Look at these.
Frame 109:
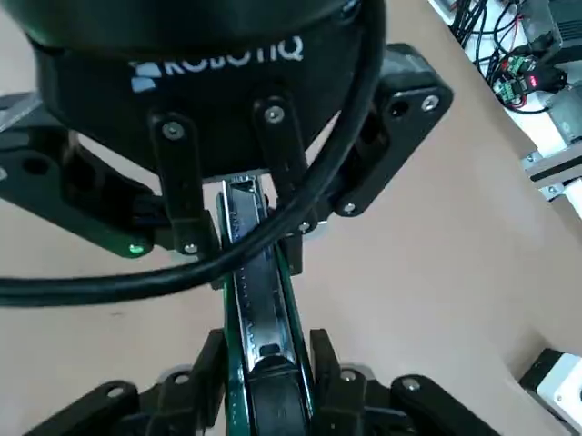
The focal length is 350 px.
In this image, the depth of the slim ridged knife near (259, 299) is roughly 139 millimetres.
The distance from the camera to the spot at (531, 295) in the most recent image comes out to 526 millimetres.
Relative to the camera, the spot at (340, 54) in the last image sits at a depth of 86 millimetres.
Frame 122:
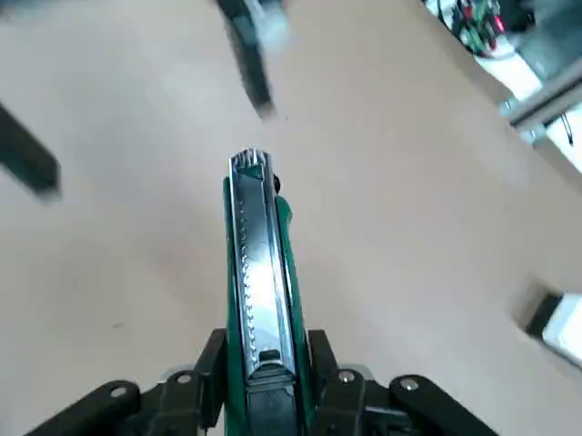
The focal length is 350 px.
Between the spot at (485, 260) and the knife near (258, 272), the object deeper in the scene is the spot at (485, 260).
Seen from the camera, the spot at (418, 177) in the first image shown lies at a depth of 556 millimetres.
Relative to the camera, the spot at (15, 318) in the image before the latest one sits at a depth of 500 millimetres.
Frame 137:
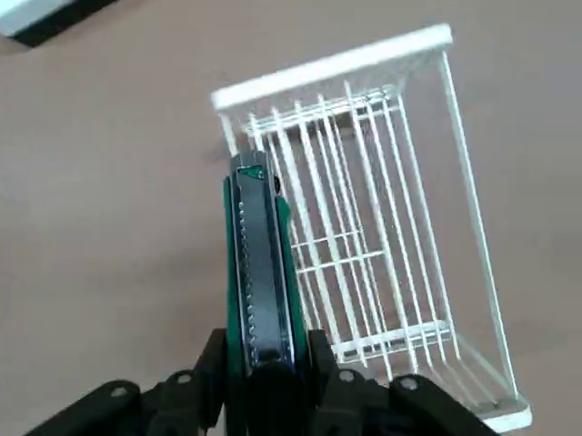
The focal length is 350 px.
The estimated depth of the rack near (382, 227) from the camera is 429 millimetres.
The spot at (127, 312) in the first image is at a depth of 508 millimetres.
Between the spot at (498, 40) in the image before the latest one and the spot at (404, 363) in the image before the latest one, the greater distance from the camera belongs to the spot at (498, 40) in the image before the latest one.
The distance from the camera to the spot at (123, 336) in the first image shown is 501 millimetres.
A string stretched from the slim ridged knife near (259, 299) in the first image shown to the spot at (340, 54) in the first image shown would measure 93 millimetres.
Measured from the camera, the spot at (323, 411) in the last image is 84 millimetres away.
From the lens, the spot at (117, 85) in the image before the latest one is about 563 millimetres away.
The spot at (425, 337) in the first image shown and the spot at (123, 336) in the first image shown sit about 438 millimetres from each other.
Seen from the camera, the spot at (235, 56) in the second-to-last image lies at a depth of 569 millimetres.
